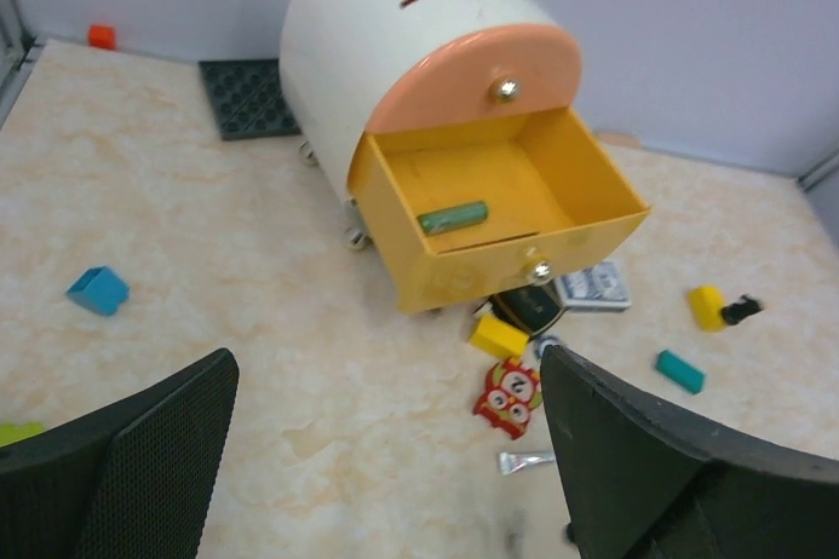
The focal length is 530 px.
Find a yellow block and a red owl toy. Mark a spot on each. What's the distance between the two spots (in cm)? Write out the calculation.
Yellow block: at (499, 339), depth ≈ 51.1 cm
Red owl toy: at (510, 398), depth ≈ 48.5 cm
Difference across the image ≈ 5.3 cm
Depth difference = 51.1 - 48.5 = 2.6 cm
Total distance = √(difference across the image² + depth difference²) = √(5.3² + 2.6²) = 5.9 cm
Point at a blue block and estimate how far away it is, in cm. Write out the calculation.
Position in the image: (99, 290)
Opposite edges: (82, 275), (117, 310)
Span in the image = √((117 - 82)² + (310 - 275)²) = 49 px
Actual span ≈ 4.2 cm
Distance from the camera = focal length · actual span / span in the image = 530 · 4.2 / 49 = 45.4 cm
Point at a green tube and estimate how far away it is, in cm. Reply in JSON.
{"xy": [460, 217], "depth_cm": 45.7}
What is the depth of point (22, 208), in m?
0.49
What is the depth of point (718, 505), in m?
0.07
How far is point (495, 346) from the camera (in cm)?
51.4
